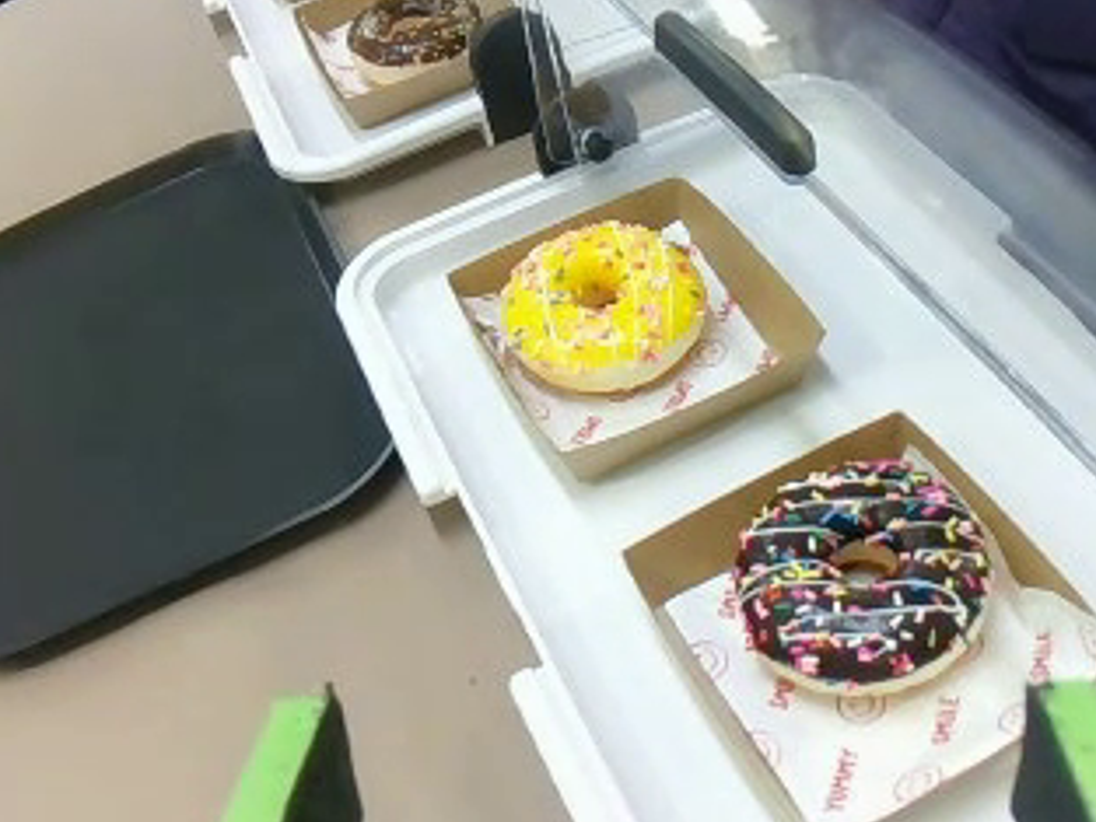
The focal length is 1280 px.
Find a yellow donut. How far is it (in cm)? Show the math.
Pixel: (607, 299)
Opposite edges: (504, 333), (701, 284)
Size in the image = √((701 − 504)² + (333 − 284)²) = 203 px
Physical size ≈ 9.2 cm
Depth = focal length × physical size ÷ size in the image = 1280 × 9.2 ÷ 203 = 58.0 cm
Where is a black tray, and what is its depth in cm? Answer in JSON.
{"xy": [138, 393], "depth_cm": 68.7}
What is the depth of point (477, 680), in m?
0.487
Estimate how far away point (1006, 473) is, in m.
0.485
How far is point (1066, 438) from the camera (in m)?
0.476
